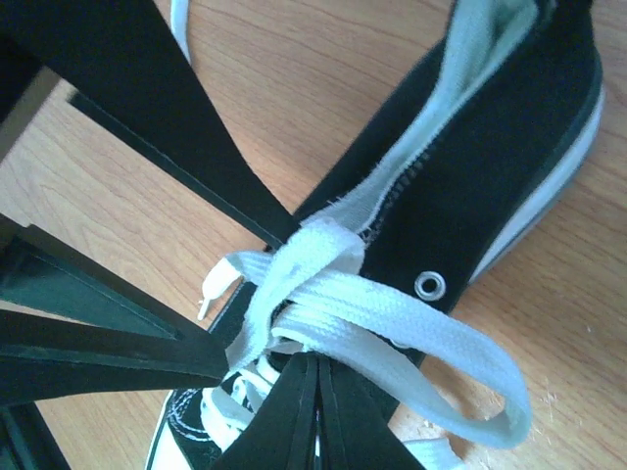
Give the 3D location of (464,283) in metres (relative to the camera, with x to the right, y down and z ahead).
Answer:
(0.045, 0.015, 0.114)

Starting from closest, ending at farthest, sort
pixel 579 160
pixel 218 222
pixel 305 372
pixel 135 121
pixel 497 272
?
1. pixel 135 121
2. pixel 305 372
3. pixel 579 160
4. pixel 497 272
5. pixel 218 222

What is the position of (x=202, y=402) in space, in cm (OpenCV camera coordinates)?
(-4.5, 6.7, 15.2)

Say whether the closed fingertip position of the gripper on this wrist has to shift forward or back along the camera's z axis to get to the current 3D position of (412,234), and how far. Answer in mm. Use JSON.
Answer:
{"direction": "forward", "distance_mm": 27}

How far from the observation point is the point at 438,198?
0.402 feet

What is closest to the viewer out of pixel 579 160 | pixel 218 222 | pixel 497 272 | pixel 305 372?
pixel 305 372

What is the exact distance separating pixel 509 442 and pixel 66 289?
0.125 metres

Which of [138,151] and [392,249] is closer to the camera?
[138,151]

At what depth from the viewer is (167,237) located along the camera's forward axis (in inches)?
8.75

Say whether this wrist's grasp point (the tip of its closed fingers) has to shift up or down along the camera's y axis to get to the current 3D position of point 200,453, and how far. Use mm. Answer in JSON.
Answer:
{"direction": "down", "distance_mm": 53}

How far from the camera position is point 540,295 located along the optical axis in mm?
133

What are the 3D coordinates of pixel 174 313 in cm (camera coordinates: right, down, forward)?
(-3.9, 2.2, 10.8)

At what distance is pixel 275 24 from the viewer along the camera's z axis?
0.199 metres

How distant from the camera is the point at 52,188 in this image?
0.934 feet

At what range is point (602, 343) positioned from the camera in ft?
0.405

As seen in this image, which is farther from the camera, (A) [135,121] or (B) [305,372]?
(B) [305,372]

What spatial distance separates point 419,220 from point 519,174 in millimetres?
32

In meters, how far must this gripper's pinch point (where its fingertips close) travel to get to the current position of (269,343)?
0.014

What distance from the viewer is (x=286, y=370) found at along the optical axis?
78mm

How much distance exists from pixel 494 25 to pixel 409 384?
0.370ft

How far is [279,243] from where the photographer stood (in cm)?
8.7

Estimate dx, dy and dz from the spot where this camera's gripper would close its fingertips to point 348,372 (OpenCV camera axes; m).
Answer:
(0.006, -0.006, -0.018)

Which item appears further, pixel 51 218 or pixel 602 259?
pixel 51 218

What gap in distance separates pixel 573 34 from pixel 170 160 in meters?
0.127

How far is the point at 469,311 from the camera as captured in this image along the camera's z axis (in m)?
0.143

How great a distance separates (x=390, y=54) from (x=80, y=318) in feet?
0.504

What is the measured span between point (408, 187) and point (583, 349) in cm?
7.9
